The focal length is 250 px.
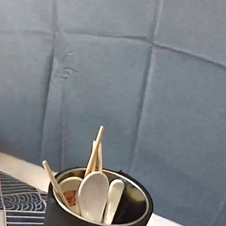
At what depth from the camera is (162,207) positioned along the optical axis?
0.47 metres

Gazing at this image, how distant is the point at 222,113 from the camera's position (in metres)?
0.40

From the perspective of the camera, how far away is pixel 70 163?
531 mm

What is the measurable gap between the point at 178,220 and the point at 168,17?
376 mm

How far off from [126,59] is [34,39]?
20.7cm

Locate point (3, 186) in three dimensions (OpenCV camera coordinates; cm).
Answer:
(-21.8, 14.4, 45.3)

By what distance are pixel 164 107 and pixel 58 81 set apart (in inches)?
8.56

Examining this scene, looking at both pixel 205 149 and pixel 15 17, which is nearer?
pixel 205 149

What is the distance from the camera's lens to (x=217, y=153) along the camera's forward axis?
41.4 centimetres

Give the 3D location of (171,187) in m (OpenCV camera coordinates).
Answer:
(0.115, 0.134, 0.456)

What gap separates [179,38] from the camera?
0.41 metres

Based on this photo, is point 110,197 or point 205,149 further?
point 205,149

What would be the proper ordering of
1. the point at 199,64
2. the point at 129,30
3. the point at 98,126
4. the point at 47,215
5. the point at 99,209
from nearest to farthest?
the point at 47,215 < the point at 99,209 < the point at 199,64 < the point at 129,30 < the point at 98,126

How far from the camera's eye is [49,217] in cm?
21.8

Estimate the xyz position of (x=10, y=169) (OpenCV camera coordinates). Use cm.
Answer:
(-23.4, 12.6, 53.6)

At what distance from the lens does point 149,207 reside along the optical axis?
235mm

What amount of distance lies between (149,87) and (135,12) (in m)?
0.14

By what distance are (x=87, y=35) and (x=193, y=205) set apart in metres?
0.38

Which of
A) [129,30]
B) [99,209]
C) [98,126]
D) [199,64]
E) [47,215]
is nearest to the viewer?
[47,215]

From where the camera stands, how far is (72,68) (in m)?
0.49

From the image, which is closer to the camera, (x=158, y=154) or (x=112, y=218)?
(x=112, y=218)

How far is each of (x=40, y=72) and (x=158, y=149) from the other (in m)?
0.28

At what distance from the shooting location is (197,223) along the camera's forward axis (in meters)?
0.45
